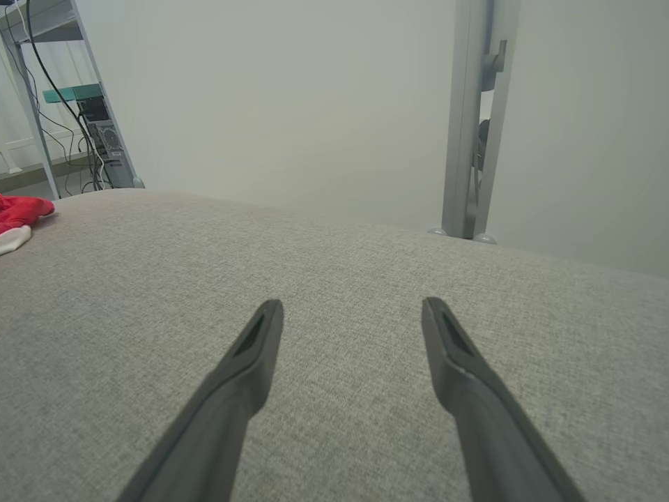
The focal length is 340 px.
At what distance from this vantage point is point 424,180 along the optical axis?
0.541 meters

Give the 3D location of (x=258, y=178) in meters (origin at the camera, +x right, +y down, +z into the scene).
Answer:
(-0.163, -0.153, 0.761)

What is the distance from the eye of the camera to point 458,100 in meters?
0.470

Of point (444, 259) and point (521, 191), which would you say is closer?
point (444, 259)

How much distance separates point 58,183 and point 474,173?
2.080m

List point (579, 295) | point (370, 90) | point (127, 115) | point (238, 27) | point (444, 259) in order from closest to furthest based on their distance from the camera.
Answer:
point (579, 295), point (444, 259), point (370, 90), point (238, 27), point (127, 115)

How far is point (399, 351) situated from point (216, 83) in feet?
2.377

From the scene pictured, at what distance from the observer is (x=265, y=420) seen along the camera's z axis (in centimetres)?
12.0

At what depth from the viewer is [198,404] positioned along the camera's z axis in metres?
0.067

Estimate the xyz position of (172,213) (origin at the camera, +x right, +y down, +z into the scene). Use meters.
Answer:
(-0.164, -0.038, 0.361)

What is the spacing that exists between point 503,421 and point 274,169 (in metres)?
0.700

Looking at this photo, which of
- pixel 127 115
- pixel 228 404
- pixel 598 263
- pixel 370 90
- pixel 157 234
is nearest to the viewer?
pixel 228 404

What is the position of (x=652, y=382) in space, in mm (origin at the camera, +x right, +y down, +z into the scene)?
(122, 50, 120)

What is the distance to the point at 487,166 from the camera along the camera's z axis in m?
0.486

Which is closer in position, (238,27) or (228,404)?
(228,404)

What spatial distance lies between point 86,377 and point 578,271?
0.268 m

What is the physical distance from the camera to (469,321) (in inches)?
6.32

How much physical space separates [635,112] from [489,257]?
307 millimetres

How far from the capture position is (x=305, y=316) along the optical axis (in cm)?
17.2

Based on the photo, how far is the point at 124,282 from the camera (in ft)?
0.734

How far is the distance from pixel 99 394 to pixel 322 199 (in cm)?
56.7

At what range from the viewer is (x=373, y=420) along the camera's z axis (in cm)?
11.4

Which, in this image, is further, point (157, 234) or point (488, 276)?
point (157, 234)
